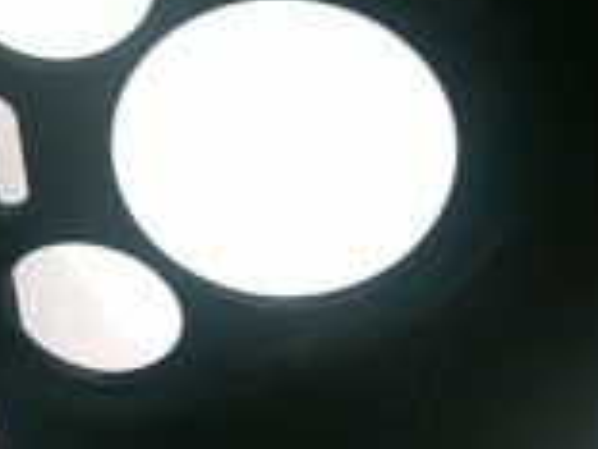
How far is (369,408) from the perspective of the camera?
0.09 meters

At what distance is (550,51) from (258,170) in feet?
0.10

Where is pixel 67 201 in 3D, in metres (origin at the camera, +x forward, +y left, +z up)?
(0.077, 0.022, 0.002)

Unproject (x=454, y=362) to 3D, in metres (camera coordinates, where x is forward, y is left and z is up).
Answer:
(0.085, -0.015, -0.014)

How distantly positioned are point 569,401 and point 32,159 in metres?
0.06

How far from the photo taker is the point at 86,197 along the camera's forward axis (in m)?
0.08

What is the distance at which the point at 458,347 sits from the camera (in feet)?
0.28

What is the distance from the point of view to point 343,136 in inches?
3.19

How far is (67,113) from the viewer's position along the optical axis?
2.84 inches

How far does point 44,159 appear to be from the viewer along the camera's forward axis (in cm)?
7.4

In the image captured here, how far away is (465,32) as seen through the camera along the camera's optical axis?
0.222ft

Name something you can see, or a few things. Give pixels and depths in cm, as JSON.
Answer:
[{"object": "case", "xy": [584, 109], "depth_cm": 7.2}]

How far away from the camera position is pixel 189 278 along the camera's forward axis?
0.266ft
